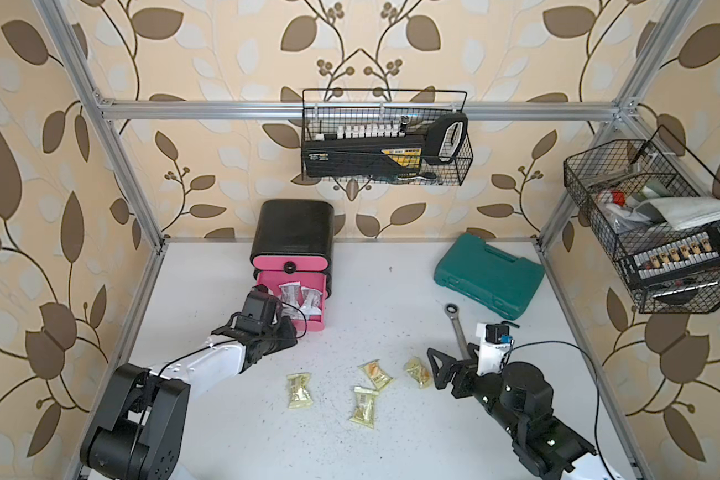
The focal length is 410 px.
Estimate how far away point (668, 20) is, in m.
0.784
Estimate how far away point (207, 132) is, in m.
0.994
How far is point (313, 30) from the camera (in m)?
0.822
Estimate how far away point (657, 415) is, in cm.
85.1
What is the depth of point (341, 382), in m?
0.940
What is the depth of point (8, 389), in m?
0.707
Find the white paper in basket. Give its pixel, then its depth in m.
(687, 212), 0.638 m
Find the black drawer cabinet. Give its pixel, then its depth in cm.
(299, 235), 101.3 cm
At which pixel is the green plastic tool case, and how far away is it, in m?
(505, 281), 1.092 m
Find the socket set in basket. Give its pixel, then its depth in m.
(709, 248), 0.659 m
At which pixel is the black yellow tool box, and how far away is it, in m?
(382, 155), 0.842 m
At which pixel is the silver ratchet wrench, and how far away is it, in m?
(451, 309), 1.066 m
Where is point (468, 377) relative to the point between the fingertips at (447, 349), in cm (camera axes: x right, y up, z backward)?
0.6, -3.2, 10.3
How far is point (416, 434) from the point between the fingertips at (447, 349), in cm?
20.6
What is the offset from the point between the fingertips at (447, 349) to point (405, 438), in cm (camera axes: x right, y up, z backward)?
-7.4, -19.8, -5.4
